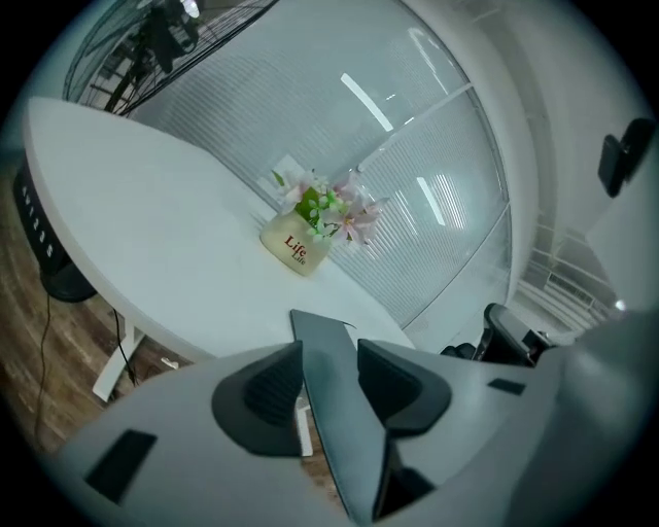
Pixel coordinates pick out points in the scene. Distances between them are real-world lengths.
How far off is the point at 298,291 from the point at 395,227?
2.320 ft

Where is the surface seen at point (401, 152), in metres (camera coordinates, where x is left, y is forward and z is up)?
(-0.336, 0.609, 0.536)

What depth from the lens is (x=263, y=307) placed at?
14.6cm

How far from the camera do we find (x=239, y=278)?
149 millimetres

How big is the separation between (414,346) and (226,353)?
1.680 metres

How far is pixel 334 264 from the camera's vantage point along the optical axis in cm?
75.8

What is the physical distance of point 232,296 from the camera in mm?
124

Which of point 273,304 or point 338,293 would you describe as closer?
point 273,304

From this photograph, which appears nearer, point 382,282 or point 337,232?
point 337,232

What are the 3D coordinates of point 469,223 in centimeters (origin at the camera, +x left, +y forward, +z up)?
(-99.1, 87.6, 29.4)

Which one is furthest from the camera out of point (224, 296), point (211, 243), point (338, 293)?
point (338, 293)

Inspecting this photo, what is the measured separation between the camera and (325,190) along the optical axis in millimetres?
209

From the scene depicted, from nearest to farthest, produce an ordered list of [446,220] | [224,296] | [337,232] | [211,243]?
[224,296]
[211,243]
[337,232]
[446,220]

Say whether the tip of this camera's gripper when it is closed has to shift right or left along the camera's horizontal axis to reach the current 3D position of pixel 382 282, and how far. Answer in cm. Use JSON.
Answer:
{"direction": "right", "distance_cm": 29.9}

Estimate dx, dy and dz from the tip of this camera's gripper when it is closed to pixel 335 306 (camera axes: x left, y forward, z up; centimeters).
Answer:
(-0.1, 19.3, -3.0)

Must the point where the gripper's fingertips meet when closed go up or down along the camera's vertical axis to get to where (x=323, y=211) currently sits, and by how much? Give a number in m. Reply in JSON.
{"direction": "up", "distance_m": 0.128}

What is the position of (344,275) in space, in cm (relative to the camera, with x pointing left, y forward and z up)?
(-6.2, 70.1, -4.9)

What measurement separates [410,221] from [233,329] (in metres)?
0.887

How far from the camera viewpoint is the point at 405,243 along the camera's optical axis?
32.27 inches

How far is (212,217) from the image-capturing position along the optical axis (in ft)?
0.606

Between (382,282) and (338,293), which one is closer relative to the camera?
(338,293)

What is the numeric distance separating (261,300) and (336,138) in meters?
0.680

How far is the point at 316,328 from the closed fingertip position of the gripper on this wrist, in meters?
0.080

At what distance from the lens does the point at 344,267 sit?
791mm

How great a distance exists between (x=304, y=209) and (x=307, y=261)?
0.090 meters

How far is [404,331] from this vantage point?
3.783 ft

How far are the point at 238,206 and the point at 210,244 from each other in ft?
0.634
